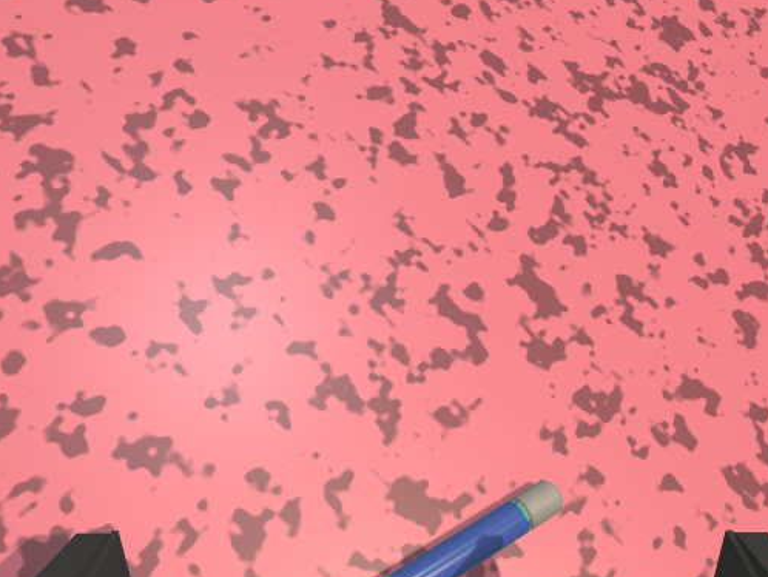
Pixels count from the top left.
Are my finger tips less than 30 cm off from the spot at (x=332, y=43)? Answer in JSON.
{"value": true}
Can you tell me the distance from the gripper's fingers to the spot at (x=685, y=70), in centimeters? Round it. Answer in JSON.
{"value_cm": 23}
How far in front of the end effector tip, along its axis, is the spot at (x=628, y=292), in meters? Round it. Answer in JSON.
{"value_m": 0.12}
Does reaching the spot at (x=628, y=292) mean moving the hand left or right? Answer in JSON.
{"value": "right"}
